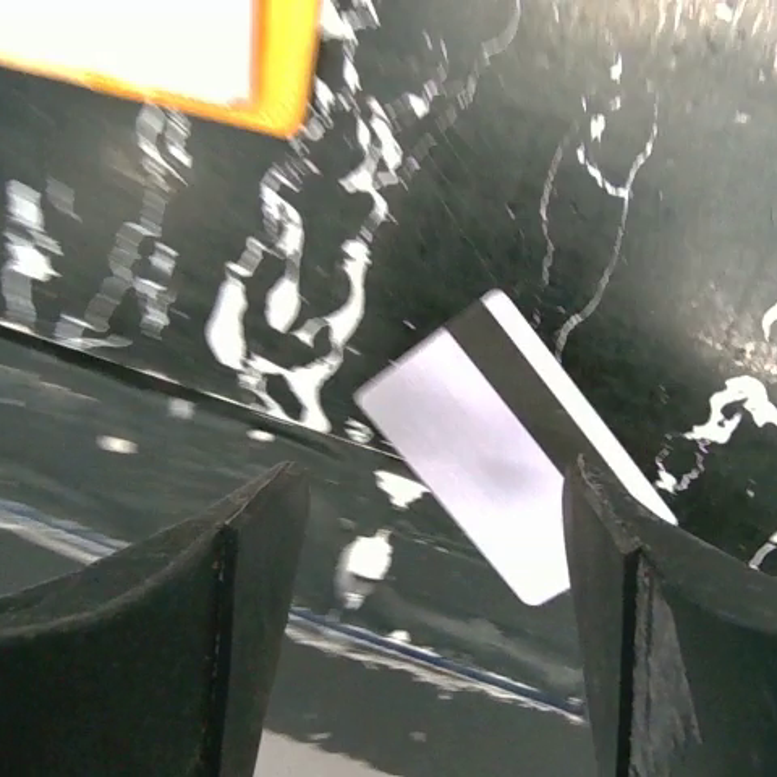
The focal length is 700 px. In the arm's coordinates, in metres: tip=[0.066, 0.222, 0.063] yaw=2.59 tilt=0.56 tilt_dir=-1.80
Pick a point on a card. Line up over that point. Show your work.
Card: pixel (488, 420)
Spot straight below the gripper: (473, 396)
Offset right in the image ≈ 0.004 m
Offset up in the image ≈ -0.007 m
Image right, in the arm's axes = (cos(yaw), sin(yaw)) = (cos(2.59), sin(2.59)) = (-0.852, 0.524)
Image up, in the arm's axes = (-sin(yaw), cos(yaw)) = (-0.524, -0.852)
Move = offset right × image right + offset up × image up = 0.004 × (-0.852, 0.524) + (-0.007) × (-0.524, -0.852) = (0.000, 0.008) m
Goal = tip + move = (0.066, 0.222) + (0.000, 0.008) = (0.066, 0.230) m
Length of the move = √(0.000² + 0.008²) = 0.008 m
Lined up before moving (within 0.02 m)? 0.008 < 0.02, so yes
